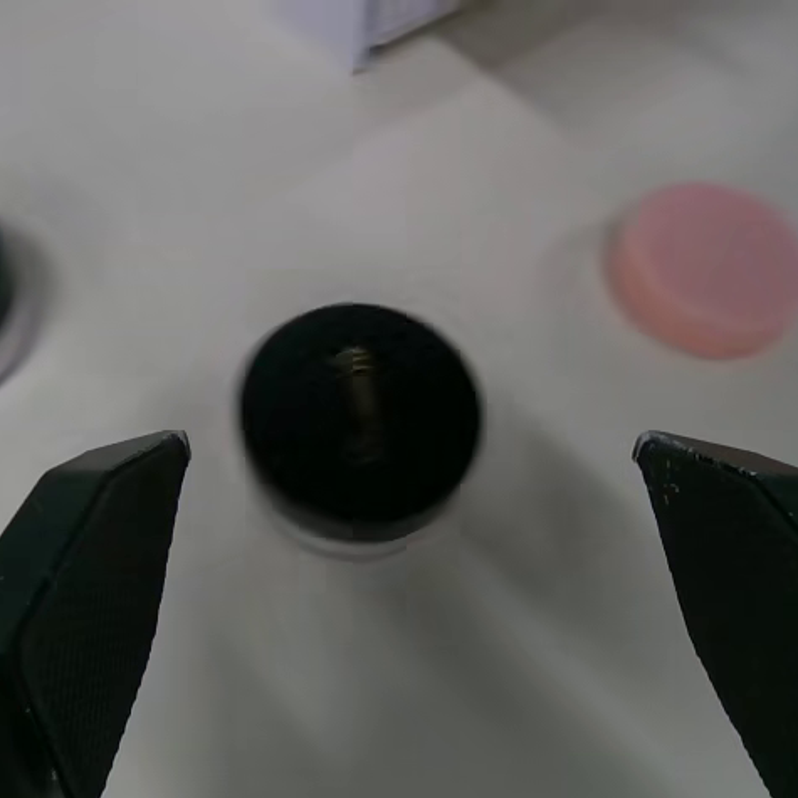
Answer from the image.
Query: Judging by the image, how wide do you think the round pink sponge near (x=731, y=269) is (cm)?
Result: Something like 5 centimetres.
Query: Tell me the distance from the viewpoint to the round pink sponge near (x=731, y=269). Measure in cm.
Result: Its depth is about 19 centimetres.
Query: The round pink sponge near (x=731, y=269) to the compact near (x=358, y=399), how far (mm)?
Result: Best guess: 123 millimetres.
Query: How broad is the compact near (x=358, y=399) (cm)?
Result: I'd put it at 5 centimetres.
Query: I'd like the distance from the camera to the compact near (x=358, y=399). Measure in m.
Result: Depth: 0.14 metres.
